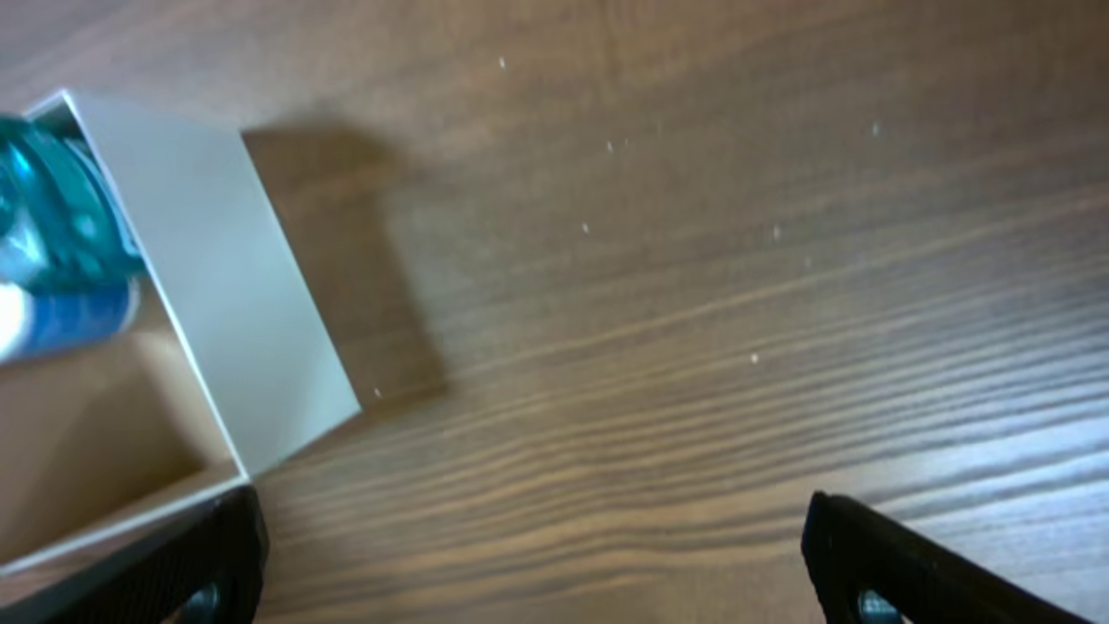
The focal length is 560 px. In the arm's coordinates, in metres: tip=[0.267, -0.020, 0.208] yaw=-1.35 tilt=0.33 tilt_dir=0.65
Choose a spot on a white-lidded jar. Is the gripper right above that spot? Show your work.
White-lidded jar: at (52, 321)
Where the gripper would land: (608, 322)
Offset right in the image ≈ -0.301 m
Offset up in the image ≈ 0.001 m
Image right, in the arm's axes = (cos(yaw), sin(yaw)) = (cos(-1.35), sin(-1.35)) = (0.219, -0.976)
Image up, in the arm's axes = (-sin(yaw), cos(yaw)) = (0.976, 0.219)
Move = offset right × image right + offset up × image up = -0.301 × (0.219, -0.976) + 0.001 × (0.976, 0.219) = (-0.065, 0.294) m
Goal = tip + move = (0.267, -0.020) + (-0.065, 0.294) = (0.202, 0.274) m
Distance to move = √((-0.065)² + 0.294²) = 0.301 m
Lined up (within 0.02 m)? 0.301 ≥ 0.02, so no
